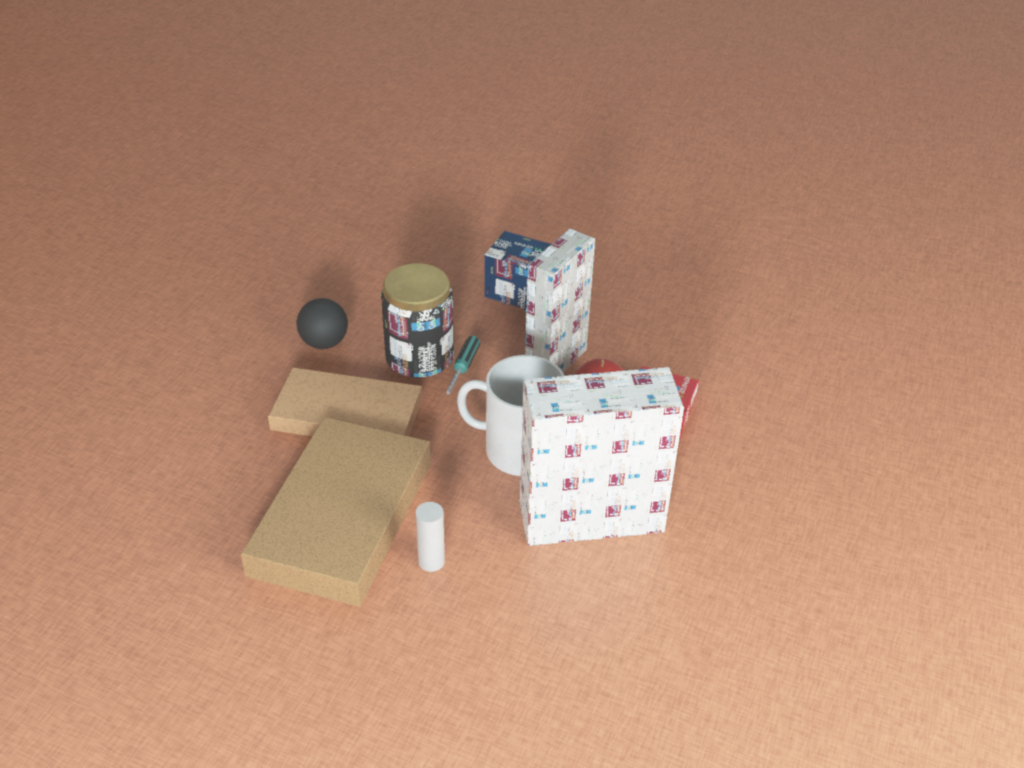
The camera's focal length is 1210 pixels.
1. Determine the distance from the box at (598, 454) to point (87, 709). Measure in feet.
approximately 1.9 feet
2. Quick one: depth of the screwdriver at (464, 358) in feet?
approximately 5.1 feet
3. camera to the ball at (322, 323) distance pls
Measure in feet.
approximately 5.1 feet
